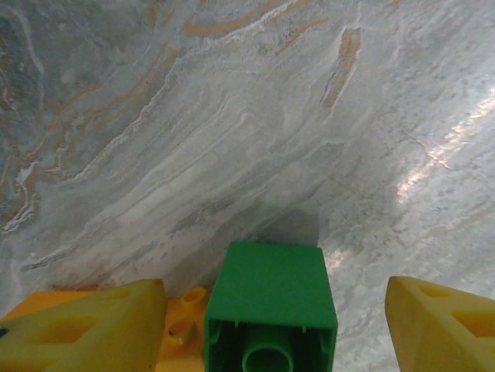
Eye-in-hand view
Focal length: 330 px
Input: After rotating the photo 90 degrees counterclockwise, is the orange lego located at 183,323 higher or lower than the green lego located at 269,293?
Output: lower
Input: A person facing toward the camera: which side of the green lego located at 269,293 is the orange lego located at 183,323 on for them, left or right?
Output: right
